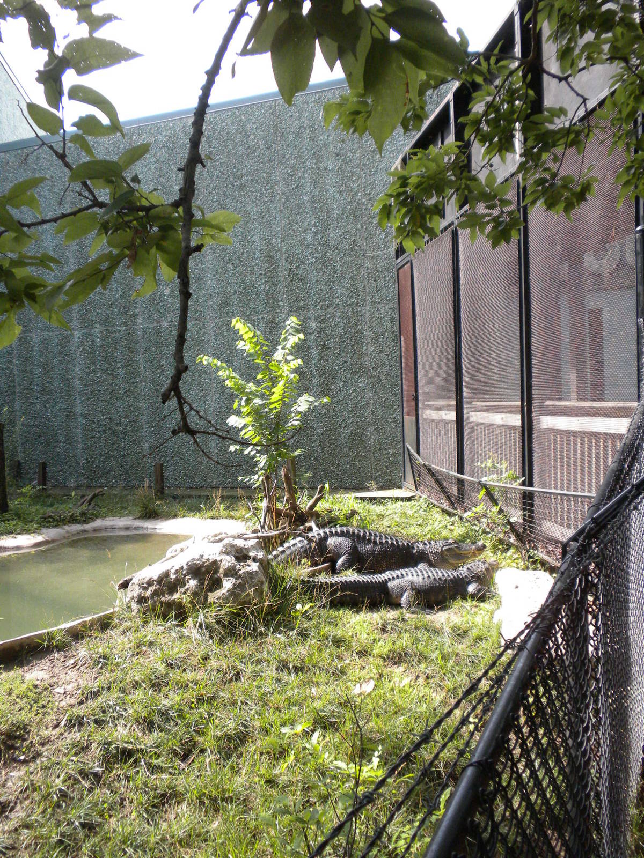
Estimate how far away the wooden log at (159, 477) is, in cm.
1060.0
